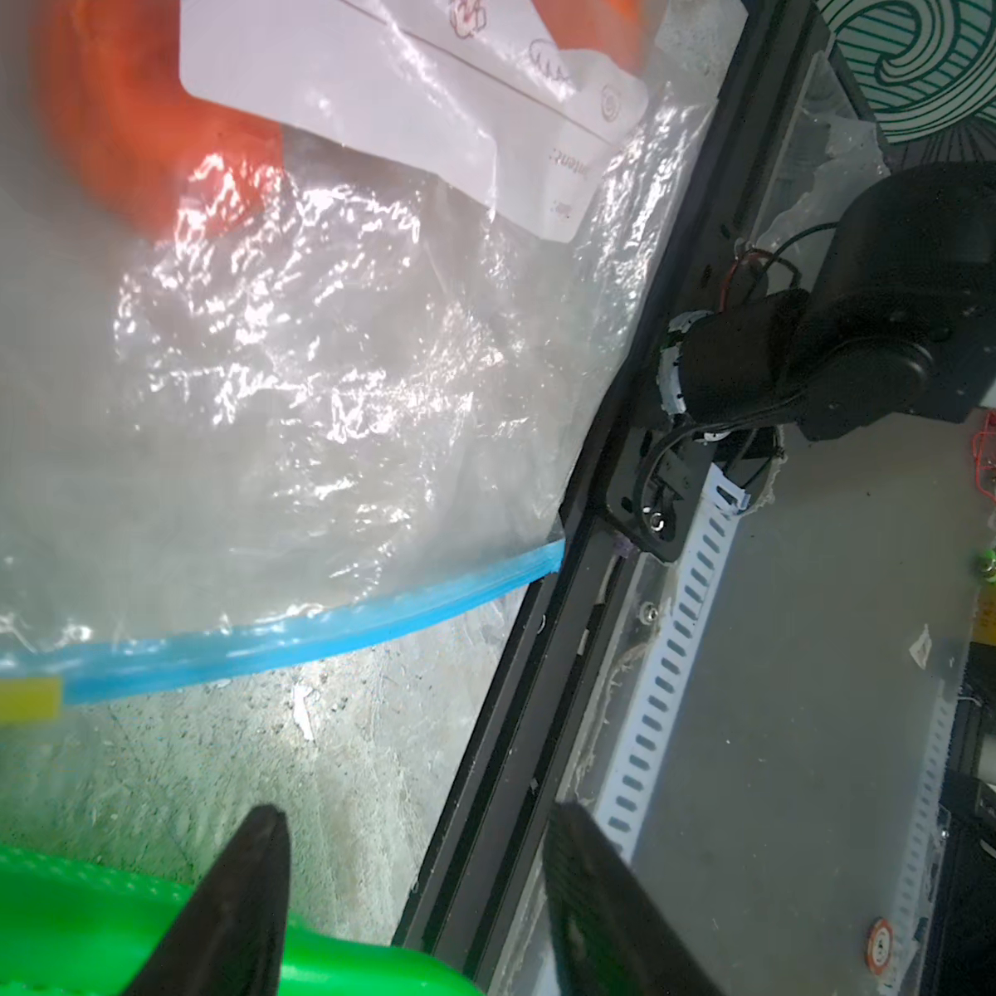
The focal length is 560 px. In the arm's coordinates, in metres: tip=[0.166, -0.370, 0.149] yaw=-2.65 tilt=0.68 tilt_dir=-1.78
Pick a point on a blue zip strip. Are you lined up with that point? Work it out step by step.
Blue zip strip: at (232, 642)
Going straight down, the gripper lands at: (258, 658)
Offset right in the image ~ -0.009 m
Offset up in the image ~ 0.006 m
Image right, in the arm's axes = (cos(yaw), sin(yaw)) = (cos(-2.65), sin(-2.65)) = (-0.882, -0.472)
Image up, in the arm's axes = (-sin(yaw), cos(yaw)) = (0.472, -0.882)
Move = offset right * image right + offset up * image up = -0.009 * (-0.882, -0.472) + 0.006 * (0.472, -0.882) = (0.011, -0.001) m
Goal = tip + move = (0.166, -0.370) + (0.011, -0.001) = (0.177, -0.371) m
Distance to move = sqrt(0.011**2 + (-0.001)**2) = 0.011 m
Lined up (within 0.02 m)? 0.011 < 0.02, so yes
